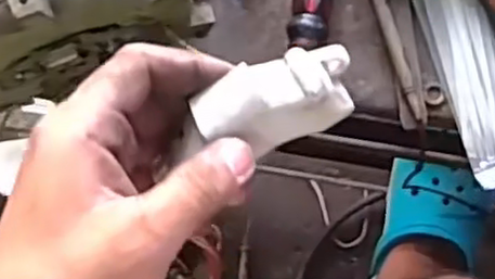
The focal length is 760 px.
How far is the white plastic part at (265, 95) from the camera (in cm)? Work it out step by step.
Edges: (176, 149), (349, 92)
Actual span ~ 7.9 cm
Span in pixels = sqrt((349 - 176)**2 + (149 - 92)**2) = 182 px
Depth = focal length * actual span / span in pixels = 760 * 7.9 / 182 = 33.0 cm
